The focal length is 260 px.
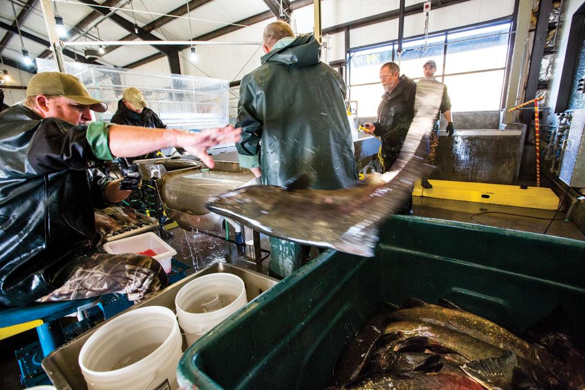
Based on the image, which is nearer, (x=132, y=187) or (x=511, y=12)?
(x=132, y=187)

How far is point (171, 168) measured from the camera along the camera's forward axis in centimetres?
327

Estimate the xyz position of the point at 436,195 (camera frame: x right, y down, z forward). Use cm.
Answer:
(250, 1, 457)

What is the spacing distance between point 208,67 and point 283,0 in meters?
5.96

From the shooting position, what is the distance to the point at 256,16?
972cm

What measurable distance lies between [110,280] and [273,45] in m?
1.85

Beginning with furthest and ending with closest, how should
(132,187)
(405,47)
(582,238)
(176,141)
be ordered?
(405,47) > (582,238) > (132,187) > (176,141)

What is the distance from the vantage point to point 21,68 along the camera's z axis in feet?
53.2

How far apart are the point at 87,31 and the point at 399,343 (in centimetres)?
1570

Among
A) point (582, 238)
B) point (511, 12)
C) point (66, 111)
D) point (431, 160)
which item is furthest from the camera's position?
point (511, 12)

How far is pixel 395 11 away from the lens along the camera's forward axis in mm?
8086

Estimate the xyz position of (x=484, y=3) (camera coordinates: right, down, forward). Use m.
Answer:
(5.17, -5.16, 7.08)

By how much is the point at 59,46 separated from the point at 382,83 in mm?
3905

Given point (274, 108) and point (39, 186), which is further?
point (274, 108)

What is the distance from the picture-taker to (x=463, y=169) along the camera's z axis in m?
5.05

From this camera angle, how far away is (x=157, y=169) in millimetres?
2955

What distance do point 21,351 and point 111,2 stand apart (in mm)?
12062

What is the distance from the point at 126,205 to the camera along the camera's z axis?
3.05 meters

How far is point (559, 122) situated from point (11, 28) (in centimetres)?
1975

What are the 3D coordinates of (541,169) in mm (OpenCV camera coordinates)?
(5024, -519, 5312)

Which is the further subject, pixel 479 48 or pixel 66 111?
pixel 479 48

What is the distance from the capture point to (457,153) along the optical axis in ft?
16.5

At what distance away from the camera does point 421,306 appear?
1143 mm
